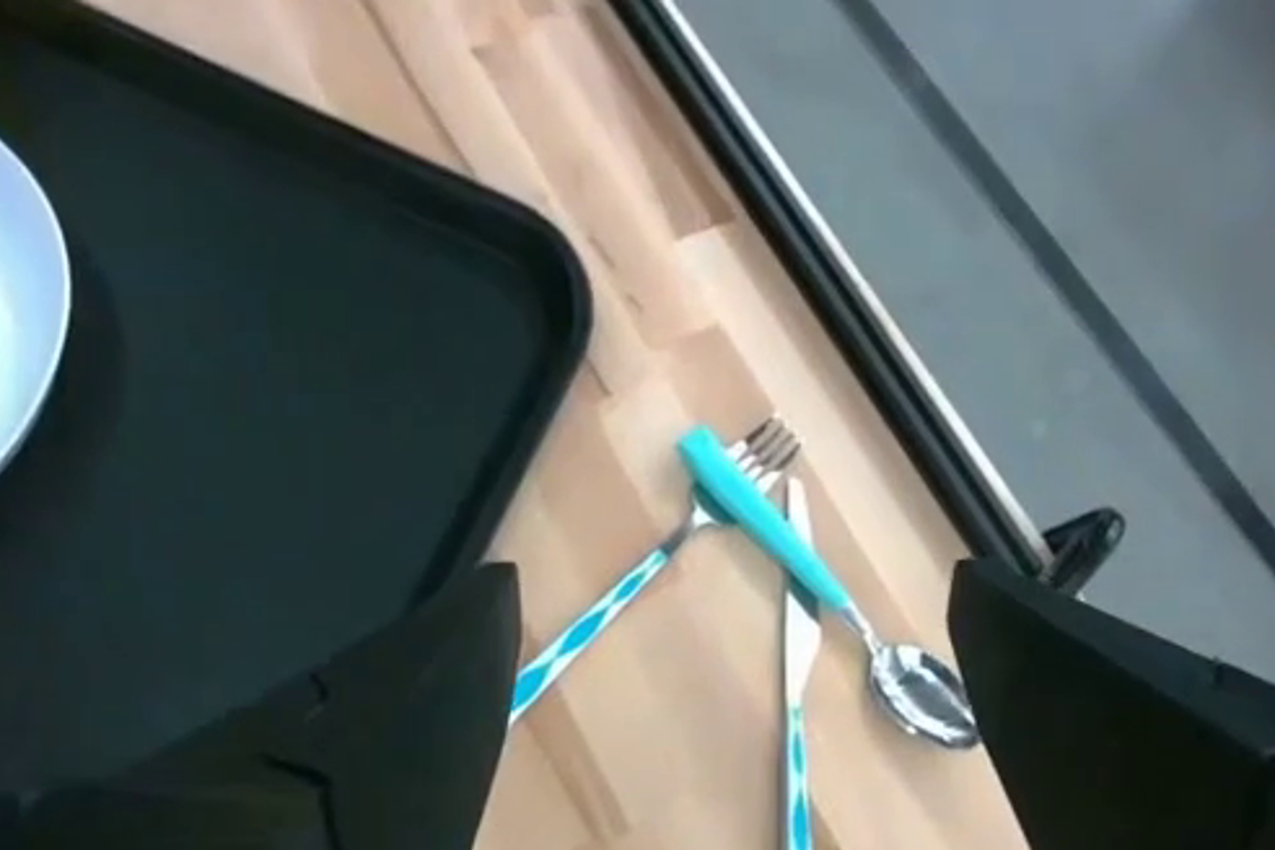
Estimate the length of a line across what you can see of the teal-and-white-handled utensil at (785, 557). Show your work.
Real size ≈ 18.9 cm
Edges: (680, 452), (973, 745)
Size in pixels = √((973 - 680)² + (745 - 452)²) = 414 px
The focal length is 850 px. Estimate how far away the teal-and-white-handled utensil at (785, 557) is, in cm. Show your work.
Distance = focal length · real size / size in pixels = 850 · 18.9 / 414 = 38.8 cm
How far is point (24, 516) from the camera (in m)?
0.344
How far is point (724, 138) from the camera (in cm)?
49.0
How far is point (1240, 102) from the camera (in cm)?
204.6
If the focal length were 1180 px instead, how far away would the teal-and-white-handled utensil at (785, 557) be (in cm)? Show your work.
Distance = focal length · real size / size in pixels = 1180 · 18.9 / 414 = 53.9 cm
